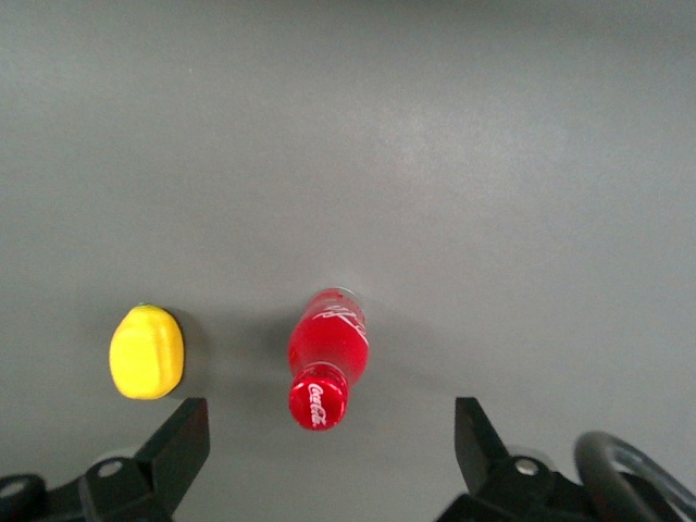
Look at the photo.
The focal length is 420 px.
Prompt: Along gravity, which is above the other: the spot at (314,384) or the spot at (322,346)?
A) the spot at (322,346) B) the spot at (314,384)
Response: B) the spot at (314,384)

